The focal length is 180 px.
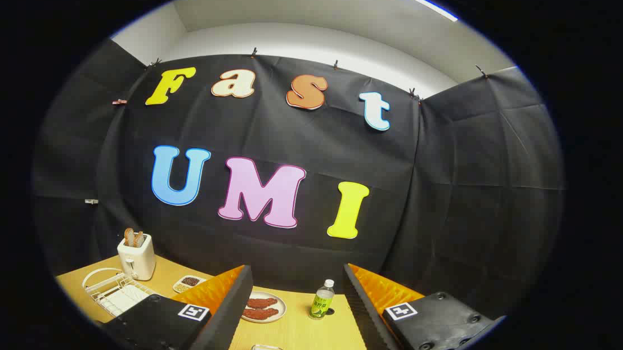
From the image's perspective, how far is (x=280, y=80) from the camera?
0.850 meters

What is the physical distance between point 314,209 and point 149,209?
2.731 feet

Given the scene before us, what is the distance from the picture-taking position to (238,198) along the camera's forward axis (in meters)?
0.749

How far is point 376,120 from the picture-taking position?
93.1cm

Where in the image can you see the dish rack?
[113,292]

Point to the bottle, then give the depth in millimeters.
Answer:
[321, 301], 444 millimeters

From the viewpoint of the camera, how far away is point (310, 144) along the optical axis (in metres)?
0.843

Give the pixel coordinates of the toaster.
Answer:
(137, 258)

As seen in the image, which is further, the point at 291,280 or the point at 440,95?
the point at 440,95

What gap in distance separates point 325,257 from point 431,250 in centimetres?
53.6

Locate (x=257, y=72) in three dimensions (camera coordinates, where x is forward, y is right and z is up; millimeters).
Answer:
(826, -277, 649)

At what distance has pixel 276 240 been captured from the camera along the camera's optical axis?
762 millimetres

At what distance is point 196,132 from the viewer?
733mm

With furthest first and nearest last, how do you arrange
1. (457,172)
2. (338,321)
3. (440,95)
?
(440,95) → (457,172) → (338,321)

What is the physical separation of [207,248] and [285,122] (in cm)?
76.9

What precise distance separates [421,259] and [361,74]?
4.064ft

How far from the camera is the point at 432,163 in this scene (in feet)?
2.794

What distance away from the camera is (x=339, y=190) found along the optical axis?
84.9cm

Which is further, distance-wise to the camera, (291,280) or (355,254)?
(355,254)

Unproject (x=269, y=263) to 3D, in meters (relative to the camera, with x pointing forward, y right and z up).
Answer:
(0.739, -0.191, -0.462)

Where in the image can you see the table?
(307, 342)
